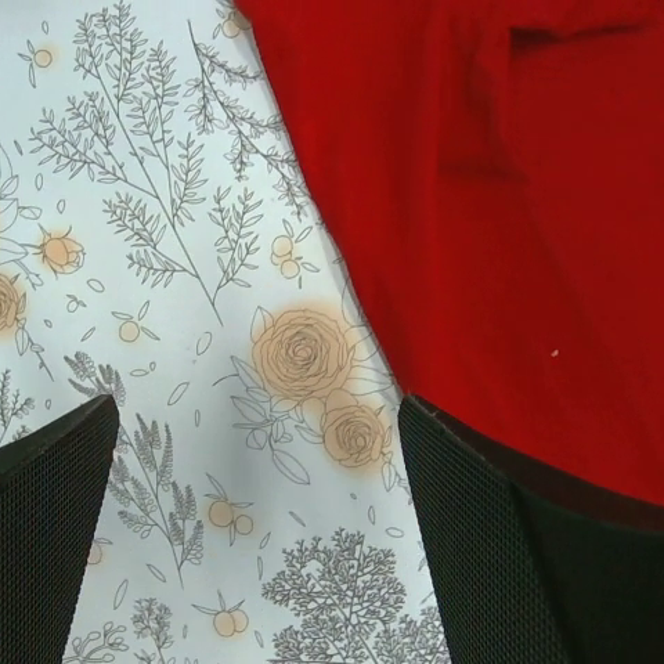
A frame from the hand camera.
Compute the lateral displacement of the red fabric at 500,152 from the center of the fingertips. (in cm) Best guess: 10.2 centimeters right.
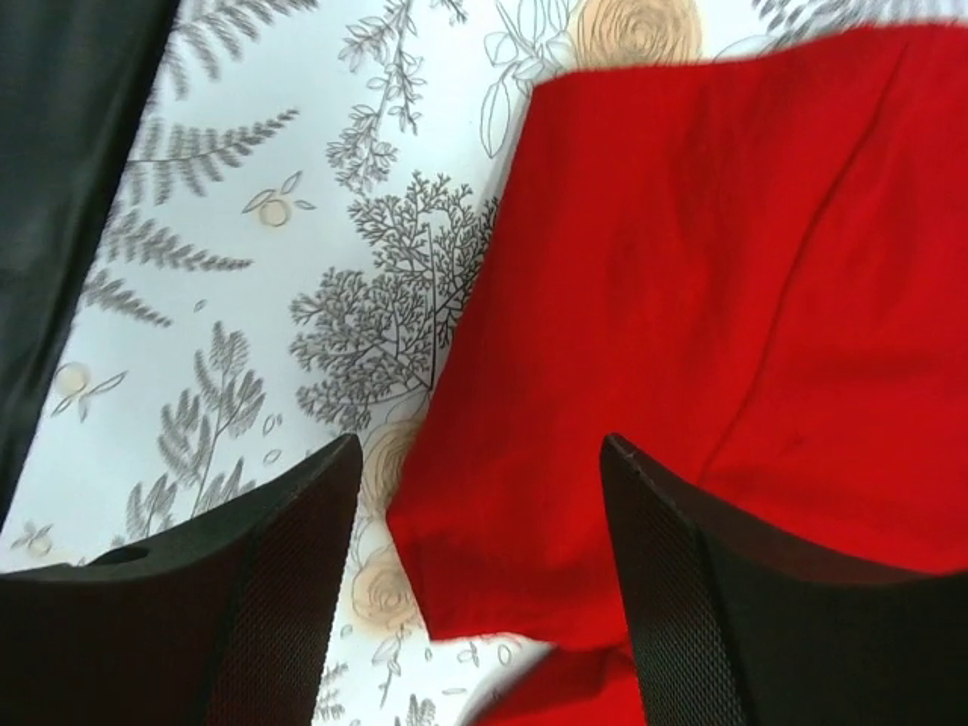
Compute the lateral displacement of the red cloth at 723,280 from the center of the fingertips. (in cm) Best guess: 7.6 centimeters right.
